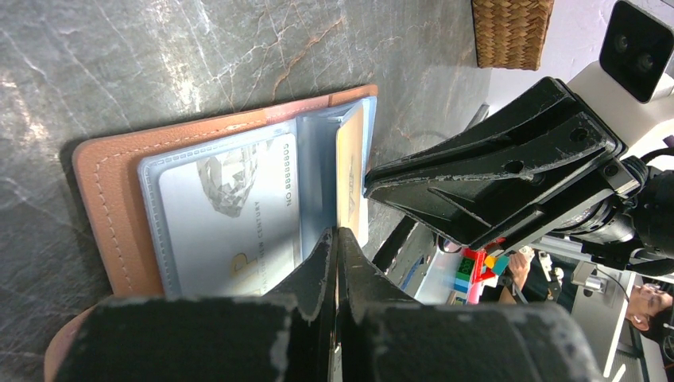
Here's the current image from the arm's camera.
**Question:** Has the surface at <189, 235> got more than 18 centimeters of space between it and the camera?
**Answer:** No

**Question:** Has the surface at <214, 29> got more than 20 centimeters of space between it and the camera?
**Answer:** No

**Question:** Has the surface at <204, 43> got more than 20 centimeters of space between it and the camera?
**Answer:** No

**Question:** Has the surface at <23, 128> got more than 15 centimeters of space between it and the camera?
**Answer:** No

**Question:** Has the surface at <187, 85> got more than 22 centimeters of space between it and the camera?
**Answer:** No

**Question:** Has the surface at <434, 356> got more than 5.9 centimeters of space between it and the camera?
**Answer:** No

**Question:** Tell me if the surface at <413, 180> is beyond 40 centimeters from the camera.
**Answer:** No

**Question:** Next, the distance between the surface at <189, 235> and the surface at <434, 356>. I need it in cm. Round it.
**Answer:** 9 centimeters

